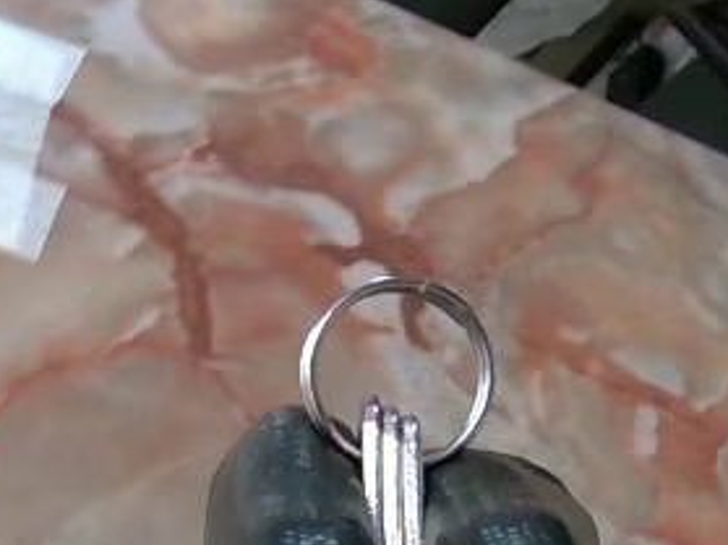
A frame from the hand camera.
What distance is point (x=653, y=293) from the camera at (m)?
About 0.432 meters.
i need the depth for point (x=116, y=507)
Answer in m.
About 0.280 meters.
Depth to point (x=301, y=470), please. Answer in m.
About 0.085 meters.
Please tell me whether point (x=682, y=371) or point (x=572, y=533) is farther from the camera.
Point (x=682, y=371).
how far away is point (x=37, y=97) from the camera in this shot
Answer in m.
About 0.365 meters.
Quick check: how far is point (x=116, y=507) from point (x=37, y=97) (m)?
About 0.157 meters.
